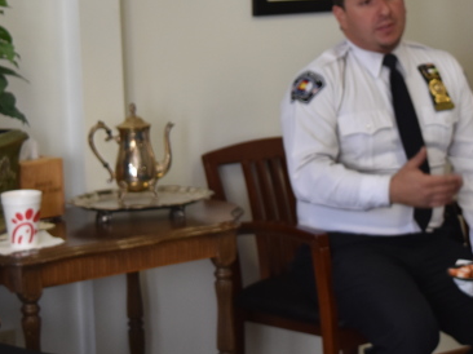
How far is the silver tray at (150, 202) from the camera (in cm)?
408.8
